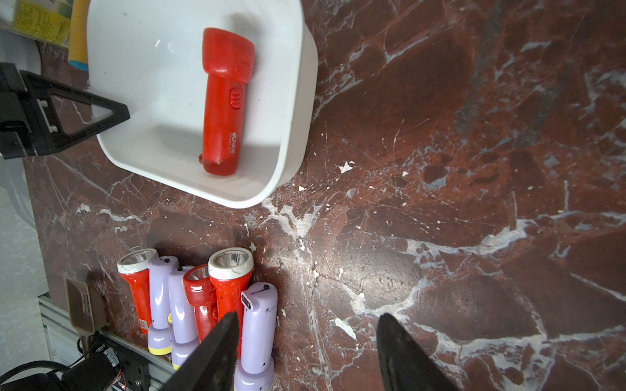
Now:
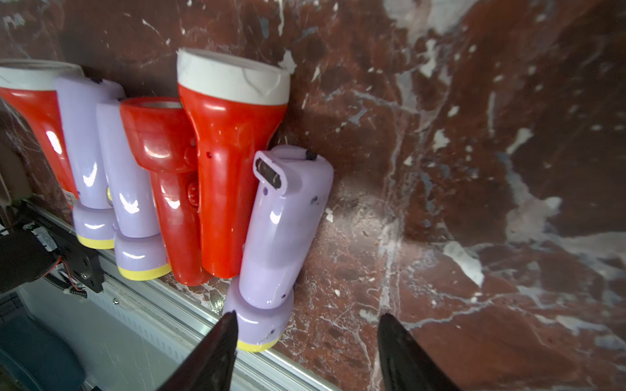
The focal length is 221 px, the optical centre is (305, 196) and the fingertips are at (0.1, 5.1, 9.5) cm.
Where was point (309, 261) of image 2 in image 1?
[280, 341]
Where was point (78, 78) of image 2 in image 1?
[159, 262]
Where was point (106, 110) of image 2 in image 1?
[173, 278]
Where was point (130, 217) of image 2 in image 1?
[181, 331]
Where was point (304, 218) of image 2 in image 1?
[264, 320]
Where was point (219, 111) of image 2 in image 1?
[225, 281]
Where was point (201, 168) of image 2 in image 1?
[218, 303]
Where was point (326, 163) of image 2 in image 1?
[274, 288]
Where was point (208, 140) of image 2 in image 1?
[221, 292]
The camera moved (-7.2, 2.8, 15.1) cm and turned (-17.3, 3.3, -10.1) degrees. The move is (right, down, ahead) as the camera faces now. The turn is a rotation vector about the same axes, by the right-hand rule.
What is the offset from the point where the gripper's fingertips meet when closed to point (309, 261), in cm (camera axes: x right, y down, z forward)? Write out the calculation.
Same point in image 1: (280, 341)
Lens distortion: small
Corrected for the turn = (280, 341) rotated by (17.3, -3.3, 10.1) degrees = (254, 254)
Disparity in x = 254 - 309 = -55 px
Pixels from centre = 254 - 305 = -51 px
Depth = (focal length · move right - pixels from centre · move ahead) / disparity = (221 · (-7.2) - (-51) · 15.1) / (-55) = (-1591.2 - (-770.1)) / (-55) = -821.1 / (-55) = 14.9 cm
Right of the camera ≈ 0.3 cm
Down from the camera ≈ 4.1 cm
From the fingertips = (right, down, depth) - fingertips = (0.3, 4.1, 14.9) - (0.1, 5.1, 9.5) = (0.2, -1.0, 5.4) cm
Would closing now pinch that exact spot? no
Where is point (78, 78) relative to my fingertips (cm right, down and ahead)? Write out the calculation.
Same point in image 1: (159, 262)
Lens distortion: small, but non-square pixels can throw off triangulation
Estimated depth ≈ 14.6 cm
Right of the camera ≈ -15.0 cm
Down from the camera ≈ -7.3 cm
From the fingertips = (right, down, depth) - fingertips = (-15.0, -7.3, 14.6) - (0.1, 5.1, 9.5) = (-15.1, -12.4, 5.1) cm
Would closing now pinch that exact spot? no
